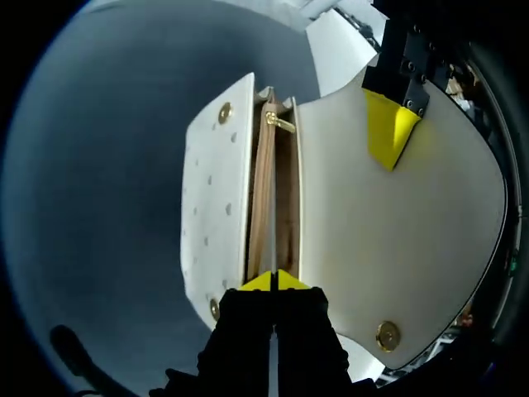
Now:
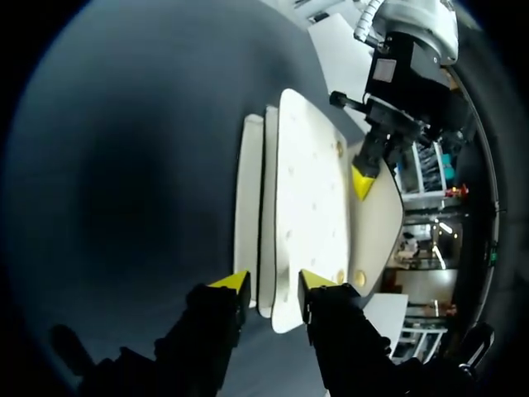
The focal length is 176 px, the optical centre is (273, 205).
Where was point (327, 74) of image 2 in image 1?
[321, 75]
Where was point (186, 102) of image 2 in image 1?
[166, 135]
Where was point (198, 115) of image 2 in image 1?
[175, 144]
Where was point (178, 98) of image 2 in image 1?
[159, 133]
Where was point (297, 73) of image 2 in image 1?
[281, 81]
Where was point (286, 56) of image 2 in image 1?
[269, 66]
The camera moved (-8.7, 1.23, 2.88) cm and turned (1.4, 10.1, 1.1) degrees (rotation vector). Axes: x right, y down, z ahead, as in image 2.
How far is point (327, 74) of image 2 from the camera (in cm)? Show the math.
Same point in image 1: (321, 75)
Lens distortion: too large to triangulate
Estimated depth ≈ 34.4 cm
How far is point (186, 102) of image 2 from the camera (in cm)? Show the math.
Same point in image 1: (166, 135)
Lens distortion: too large to triangulate
Estimated depth ≈ 12.5 cm
